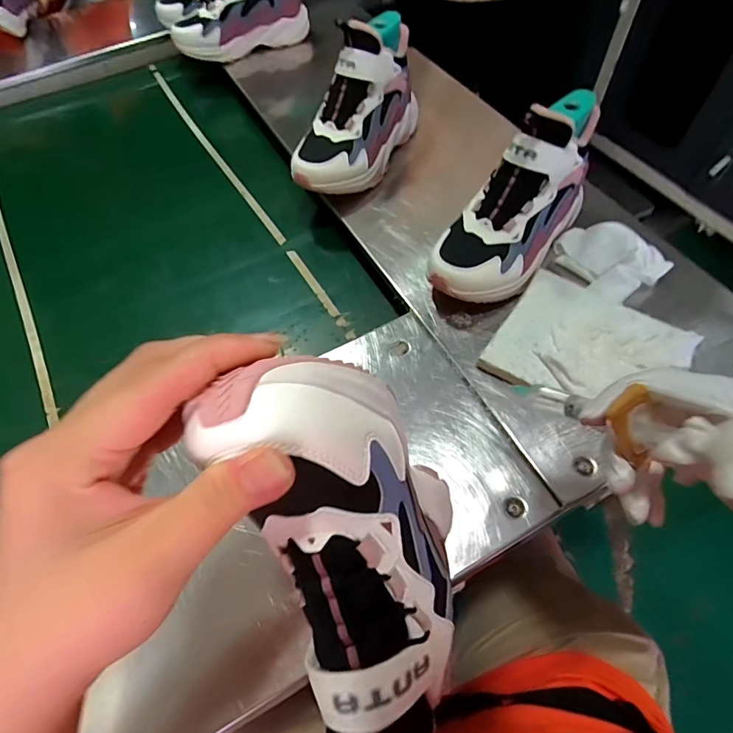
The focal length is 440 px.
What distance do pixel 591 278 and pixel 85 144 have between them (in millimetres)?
982

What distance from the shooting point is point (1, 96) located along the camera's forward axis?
2.619 ft

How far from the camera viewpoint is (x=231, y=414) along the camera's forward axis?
0.15 meters

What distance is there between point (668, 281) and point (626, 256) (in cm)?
7.8

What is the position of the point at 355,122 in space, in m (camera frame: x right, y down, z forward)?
(-0.013, -0.291, 0.527)

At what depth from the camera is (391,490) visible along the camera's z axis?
0.607 feet

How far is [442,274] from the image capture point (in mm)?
426

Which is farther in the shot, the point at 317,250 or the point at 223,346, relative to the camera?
the point at 317,250

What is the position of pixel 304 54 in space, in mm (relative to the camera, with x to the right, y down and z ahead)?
(-110, -556, 788)

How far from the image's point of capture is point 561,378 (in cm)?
39.5

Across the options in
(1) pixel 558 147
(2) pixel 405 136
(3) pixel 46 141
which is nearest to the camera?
(1) pixel 558 147

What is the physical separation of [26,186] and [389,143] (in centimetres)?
77.7

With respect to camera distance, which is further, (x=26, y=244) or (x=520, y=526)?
(x=26, y=244)

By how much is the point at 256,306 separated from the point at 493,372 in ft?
0.94

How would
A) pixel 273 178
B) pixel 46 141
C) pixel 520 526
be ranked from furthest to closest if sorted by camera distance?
1. pixel 46 141
2. pixel 273 178
3. pixel 520 526

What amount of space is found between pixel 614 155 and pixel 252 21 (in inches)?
55.54

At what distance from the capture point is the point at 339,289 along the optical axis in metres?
0.53

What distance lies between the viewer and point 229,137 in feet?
2.54

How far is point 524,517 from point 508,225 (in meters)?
0.27

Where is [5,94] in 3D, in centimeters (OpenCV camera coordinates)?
(-65.2, -49.1, 79.9)

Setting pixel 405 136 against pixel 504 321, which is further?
pixel 405 136

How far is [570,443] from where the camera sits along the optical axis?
386 millimetres

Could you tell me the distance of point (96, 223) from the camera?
97.1cm
